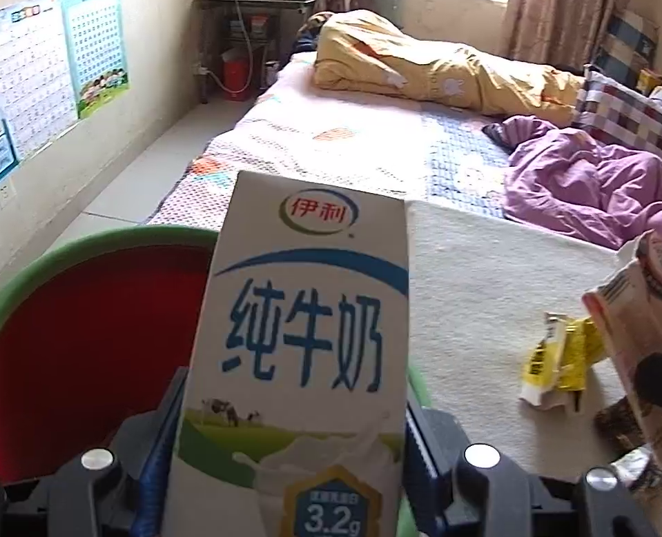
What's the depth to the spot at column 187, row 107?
about 96 inches
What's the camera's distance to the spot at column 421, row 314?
about 12 inches
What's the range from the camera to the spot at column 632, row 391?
about 5 inches
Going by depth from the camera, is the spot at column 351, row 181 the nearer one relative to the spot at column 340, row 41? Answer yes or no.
yes
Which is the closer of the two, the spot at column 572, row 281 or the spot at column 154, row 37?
the spot at column 572, row 281
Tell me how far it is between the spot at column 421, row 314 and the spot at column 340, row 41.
about 61 inches
